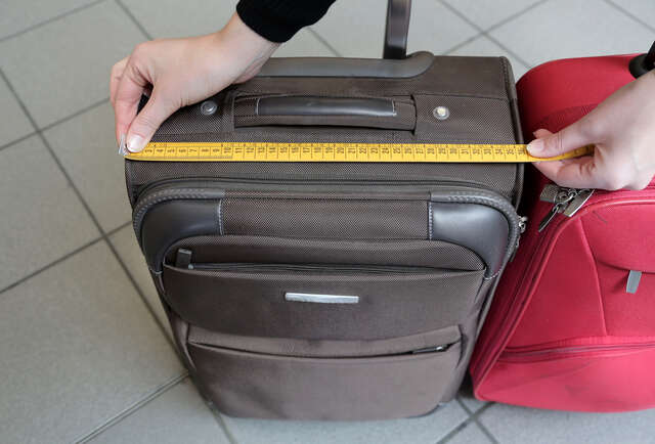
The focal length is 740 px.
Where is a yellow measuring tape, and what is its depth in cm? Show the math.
Location: (334, 150)
Edge pixels: (129, 154), (592, 150)
Size in pixels = sqrt((592 - 129)**2 + (154 - 150)**2) = 463 px
True size ~ 42.1 cm
Depth = focal length * true size / size in pixels = 740 * 42.1 / 463 = 67.3 cm
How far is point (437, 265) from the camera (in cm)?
67.6
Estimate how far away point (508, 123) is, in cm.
69.6
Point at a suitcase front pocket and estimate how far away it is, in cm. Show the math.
Location: (319, 300)
Edge pixels: (166, 297), (473, 300)
Size in pixels = sqrt((473 - 166)**2 + (300 - 297)**2) = 307 px
True size ~ 28.9 cm
Depth = focal length * true size / size in pixels = 740 * 28.9 / 307 = 69.7 cm
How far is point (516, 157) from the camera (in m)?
0.669
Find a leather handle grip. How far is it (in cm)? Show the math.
Location: (324, 112)
Edge pixels: (234, 109), (415, 114)
Size in pixels = sqrt((415 - 234)**2 + (114 - 109)**2) = 181 px
True size ~ 16.7 cm
Depth = focal length * true size / size in pixels = 740 * 16.7 / 181 = 68.3 cm
